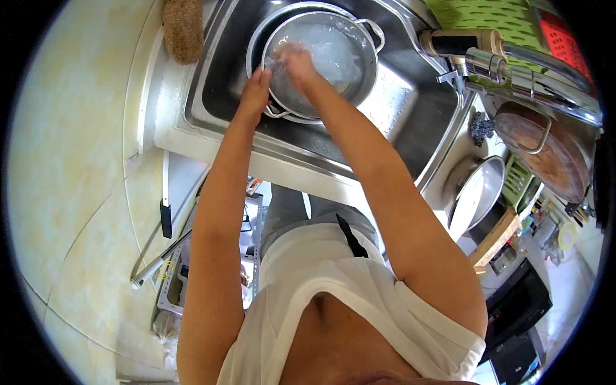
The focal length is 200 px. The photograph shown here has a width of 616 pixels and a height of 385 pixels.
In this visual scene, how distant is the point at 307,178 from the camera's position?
426 millimetres

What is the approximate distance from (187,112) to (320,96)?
0.875 feet

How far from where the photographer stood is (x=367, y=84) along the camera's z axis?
41.8 cm

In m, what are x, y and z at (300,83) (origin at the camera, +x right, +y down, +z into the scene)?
(-0.016, -0.197, 0.361)

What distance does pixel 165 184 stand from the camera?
43.5 centimetres

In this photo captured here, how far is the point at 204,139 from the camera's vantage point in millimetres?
353

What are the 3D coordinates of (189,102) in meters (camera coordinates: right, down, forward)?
(-0.236, -0.158, 0.315)

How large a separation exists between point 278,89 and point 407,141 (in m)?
0.437

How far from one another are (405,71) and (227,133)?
1.693ft

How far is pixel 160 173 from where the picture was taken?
0.406 metres

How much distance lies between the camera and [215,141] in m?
0.360

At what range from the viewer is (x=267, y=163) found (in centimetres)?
39.7

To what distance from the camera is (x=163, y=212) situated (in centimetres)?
47.8

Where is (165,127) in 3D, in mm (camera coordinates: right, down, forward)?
(-296, -114, 318)

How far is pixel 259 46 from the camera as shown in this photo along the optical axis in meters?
0.376

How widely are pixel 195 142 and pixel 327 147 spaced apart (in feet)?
1.001

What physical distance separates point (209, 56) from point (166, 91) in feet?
0.354

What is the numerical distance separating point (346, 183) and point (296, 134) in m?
0.186
